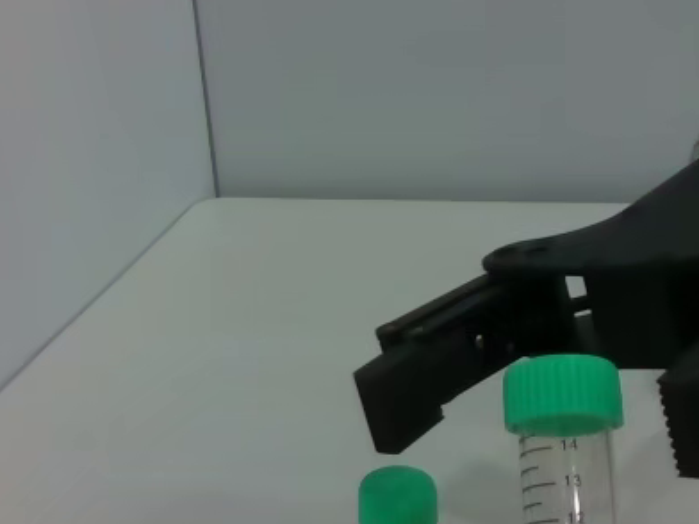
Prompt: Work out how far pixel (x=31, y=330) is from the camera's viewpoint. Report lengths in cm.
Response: approx. 60 centimetres

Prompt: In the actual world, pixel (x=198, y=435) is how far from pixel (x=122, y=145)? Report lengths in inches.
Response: approx. 10 inches

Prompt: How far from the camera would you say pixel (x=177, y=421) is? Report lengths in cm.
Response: approx. 53 centimetres

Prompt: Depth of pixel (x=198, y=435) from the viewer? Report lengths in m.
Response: approx. 0.52 metres

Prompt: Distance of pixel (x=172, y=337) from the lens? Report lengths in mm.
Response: approx. 621 millimetres

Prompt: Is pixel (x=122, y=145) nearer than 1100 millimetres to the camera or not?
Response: yes

